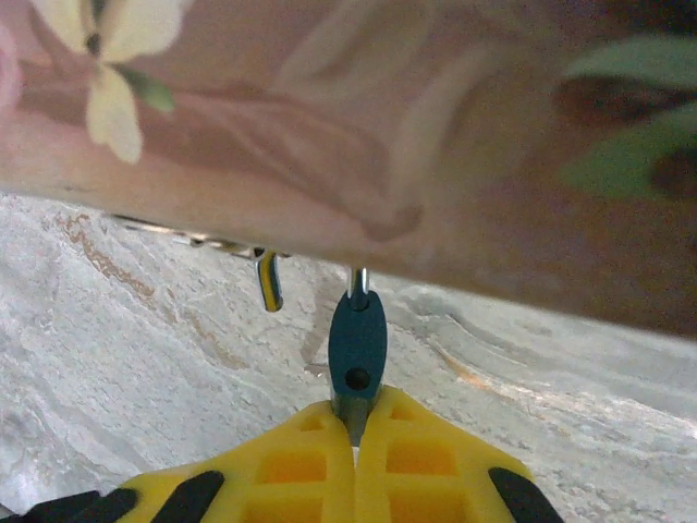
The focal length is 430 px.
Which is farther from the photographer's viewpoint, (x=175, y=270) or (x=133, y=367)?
(x=133, y=367)

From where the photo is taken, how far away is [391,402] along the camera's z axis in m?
0.088

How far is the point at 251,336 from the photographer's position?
0.515 ft

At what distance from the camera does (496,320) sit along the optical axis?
11.3 centimetres

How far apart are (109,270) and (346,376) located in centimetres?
15.2

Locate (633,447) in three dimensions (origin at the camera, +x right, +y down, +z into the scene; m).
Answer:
(0.069, 0.045, 0.103)

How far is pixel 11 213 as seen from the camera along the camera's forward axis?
222mm

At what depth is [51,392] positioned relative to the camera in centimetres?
24.2

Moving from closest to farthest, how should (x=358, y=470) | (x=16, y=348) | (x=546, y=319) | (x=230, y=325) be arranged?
(x=358, y=470)
(x=546, y=319)
(x=230, y=325)
(x=16, y=348)

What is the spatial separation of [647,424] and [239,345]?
128mm

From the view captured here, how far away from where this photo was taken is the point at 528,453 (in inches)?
4.57

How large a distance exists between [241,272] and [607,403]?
118mm

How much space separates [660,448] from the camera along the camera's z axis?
0.100m

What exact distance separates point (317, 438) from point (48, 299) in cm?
21.4

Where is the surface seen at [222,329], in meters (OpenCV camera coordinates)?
(-0.049, 0.026, 0.163)

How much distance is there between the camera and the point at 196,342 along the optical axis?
0.172 metres

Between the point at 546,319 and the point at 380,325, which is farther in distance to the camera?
the point at 546,319
